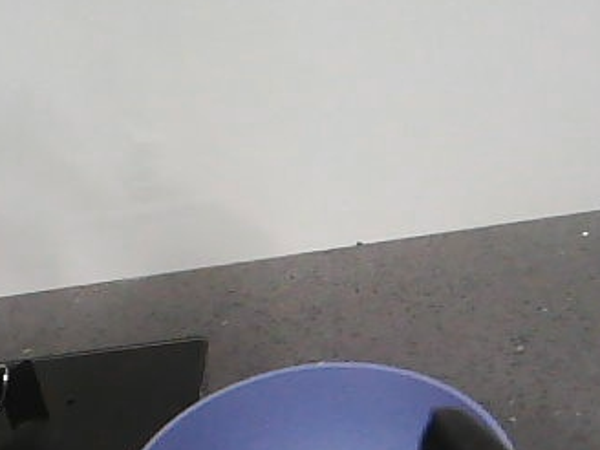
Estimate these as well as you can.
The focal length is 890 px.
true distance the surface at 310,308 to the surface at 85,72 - 0.215 m
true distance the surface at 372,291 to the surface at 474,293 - 0.065 m
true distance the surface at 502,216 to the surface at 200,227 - 0.215 m
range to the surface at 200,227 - 0.644 m
